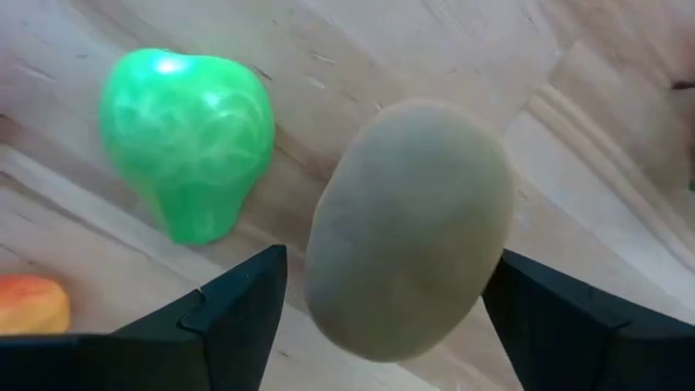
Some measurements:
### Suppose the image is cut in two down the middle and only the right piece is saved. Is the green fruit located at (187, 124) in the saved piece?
no

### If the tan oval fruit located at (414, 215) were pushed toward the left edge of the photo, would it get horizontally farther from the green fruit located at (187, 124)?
no

